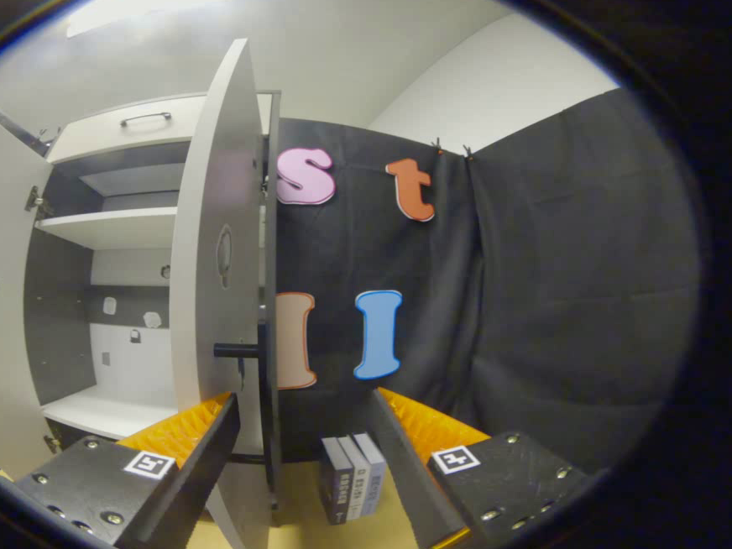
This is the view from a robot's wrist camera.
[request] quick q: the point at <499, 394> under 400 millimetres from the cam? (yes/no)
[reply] no
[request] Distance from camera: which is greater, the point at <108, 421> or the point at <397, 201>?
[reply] the point at <397, 201>
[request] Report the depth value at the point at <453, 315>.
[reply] about 863 millimetres
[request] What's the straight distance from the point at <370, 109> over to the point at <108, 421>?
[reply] about 2527 millimetres
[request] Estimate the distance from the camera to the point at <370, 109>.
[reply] about 1847 millimetres
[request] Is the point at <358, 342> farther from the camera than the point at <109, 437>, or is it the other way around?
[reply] the point at <358, 342>
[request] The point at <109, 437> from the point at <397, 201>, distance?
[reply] about 1042 millimetres
